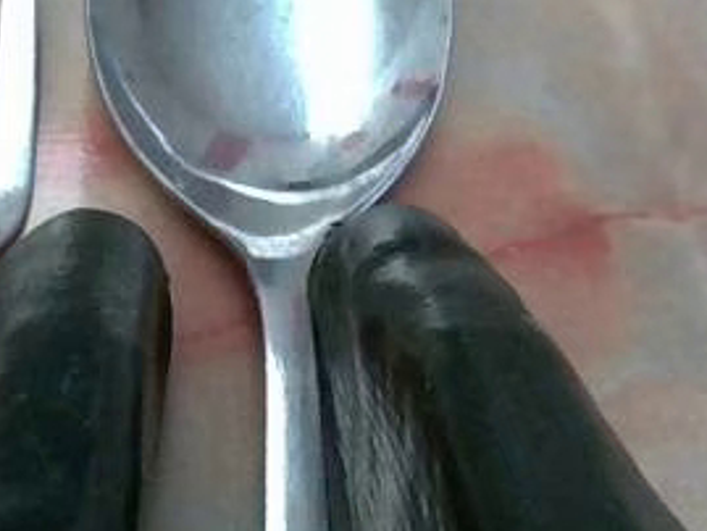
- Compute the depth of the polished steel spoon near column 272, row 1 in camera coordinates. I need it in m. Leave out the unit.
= 0.130
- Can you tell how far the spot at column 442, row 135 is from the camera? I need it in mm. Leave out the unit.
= 129
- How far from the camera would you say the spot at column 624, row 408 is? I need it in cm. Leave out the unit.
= 11.8
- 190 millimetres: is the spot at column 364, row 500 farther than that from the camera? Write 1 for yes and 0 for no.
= 0
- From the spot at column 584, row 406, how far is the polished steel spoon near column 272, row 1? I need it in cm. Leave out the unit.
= 7.1
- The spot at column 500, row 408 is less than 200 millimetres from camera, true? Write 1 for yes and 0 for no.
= 1
